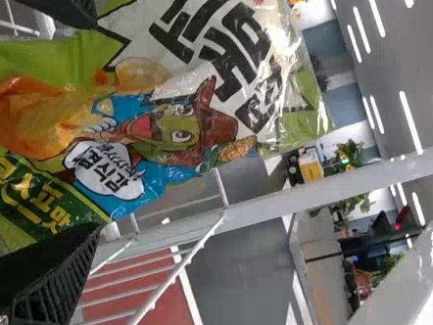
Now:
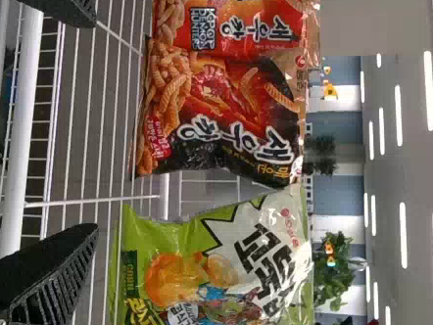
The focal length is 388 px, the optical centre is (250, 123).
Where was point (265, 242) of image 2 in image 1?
[202, 5]
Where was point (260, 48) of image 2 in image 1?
out of view
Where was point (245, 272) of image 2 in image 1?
[182, 63]
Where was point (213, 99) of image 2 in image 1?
out of view
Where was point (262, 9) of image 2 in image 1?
out of view
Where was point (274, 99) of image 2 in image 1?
out of view
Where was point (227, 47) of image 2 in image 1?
out of view
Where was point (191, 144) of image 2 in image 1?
out of view
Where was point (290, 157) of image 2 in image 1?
out of view
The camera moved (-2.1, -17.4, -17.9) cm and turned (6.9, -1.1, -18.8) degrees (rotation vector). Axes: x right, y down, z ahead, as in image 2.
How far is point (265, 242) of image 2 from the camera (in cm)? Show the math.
Same point in image 1: (202, 5)
Lens distortion: small
Corrected for the turn = (202, 5) rotated by (-6.9, 1.1, 18.8) degrees = (243, 46)
Parallax in y = 46 - 242 = -196 px
Pixels from centre = 46 - 123 = -77 px
Depth = (focal length * move down - pixels from centre * move ahead) / parallax = (388 * (-17.4) - (-77) * (-17.9)) / (-196) = (-6751.2 - 1378.3) / (-196) = -8129.5 / (-196) = 41.5 cm
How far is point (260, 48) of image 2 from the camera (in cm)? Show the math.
Same point in image 1: out of view, so can't triangulate
Depth ≈ 46.2 cm
